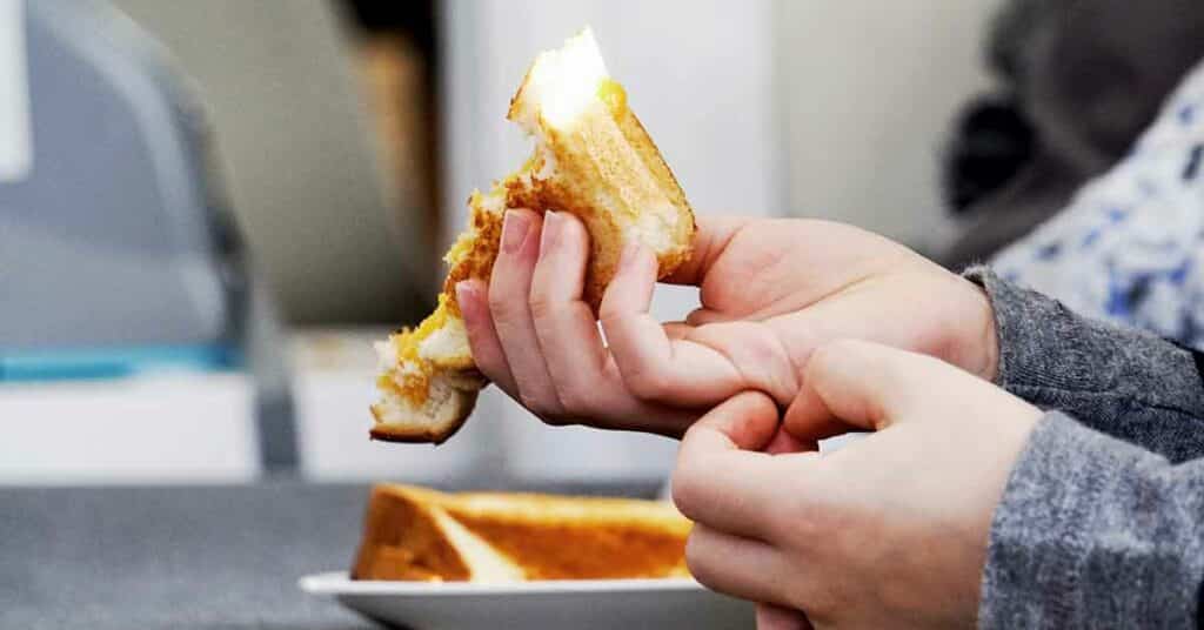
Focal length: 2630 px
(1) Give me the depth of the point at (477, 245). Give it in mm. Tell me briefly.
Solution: 684 millimeters from the camera.
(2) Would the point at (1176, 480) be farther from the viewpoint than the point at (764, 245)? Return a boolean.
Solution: false
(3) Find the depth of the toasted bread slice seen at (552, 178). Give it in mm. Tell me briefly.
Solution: Depth: 656 millimeters.
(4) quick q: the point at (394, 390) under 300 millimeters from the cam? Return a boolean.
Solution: false
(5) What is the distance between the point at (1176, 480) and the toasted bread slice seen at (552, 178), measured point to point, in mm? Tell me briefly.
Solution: roughly 178 millimeters
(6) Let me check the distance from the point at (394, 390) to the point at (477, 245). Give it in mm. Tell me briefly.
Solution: I'd say 50 millimeters.
